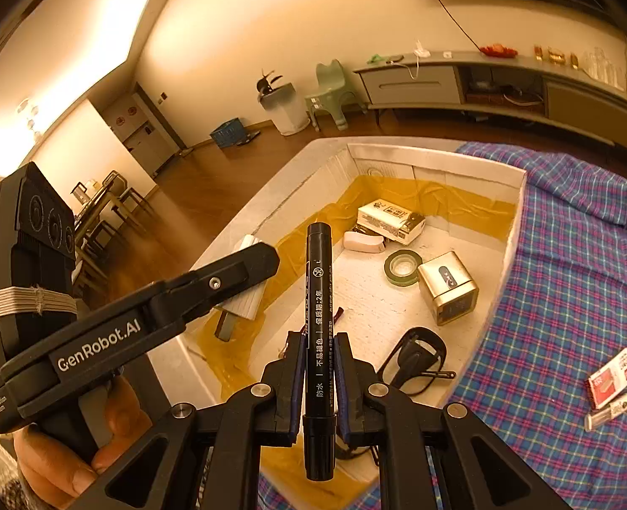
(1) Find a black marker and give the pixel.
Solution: (x=319, y=316)
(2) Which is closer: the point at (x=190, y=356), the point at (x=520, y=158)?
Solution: point at (x=190, y=356)
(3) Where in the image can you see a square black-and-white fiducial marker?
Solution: not in view
